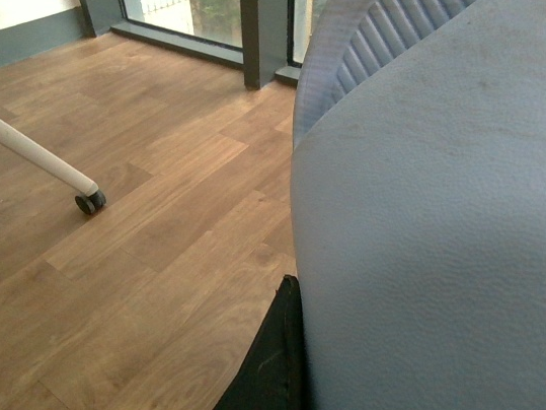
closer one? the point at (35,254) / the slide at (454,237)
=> the slide at (454,237)
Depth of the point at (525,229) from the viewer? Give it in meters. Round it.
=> 0.06 meters
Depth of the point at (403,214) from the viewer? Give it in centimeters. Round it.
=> 7 centimeters
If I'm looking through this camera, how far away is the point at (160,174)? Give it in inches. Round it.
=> 38 inches
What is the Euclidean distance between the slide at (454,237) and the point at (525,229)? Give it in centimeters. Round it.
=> 1 centimeter
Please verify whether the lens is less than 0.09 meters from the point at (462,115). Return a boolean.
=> true
